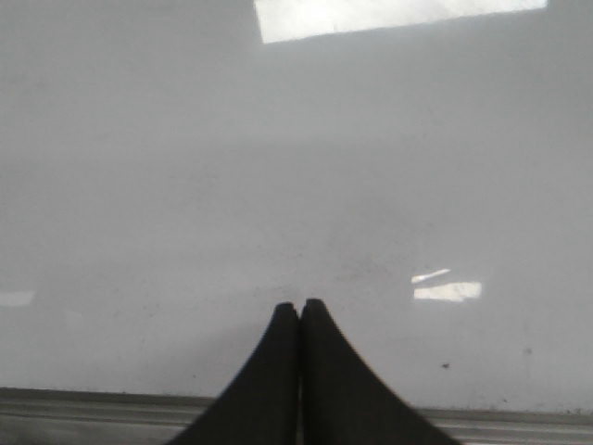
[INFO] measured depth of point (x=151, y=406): 15 centimeters
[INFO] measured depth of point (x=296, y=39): 16 centimeters
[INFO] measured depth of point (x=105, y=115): 16 centimeters
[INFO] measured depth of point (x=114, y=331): 16 centimeters
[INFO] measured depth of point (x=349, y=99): 15 centimeters
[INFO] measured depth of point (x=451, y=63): 15 centimeters
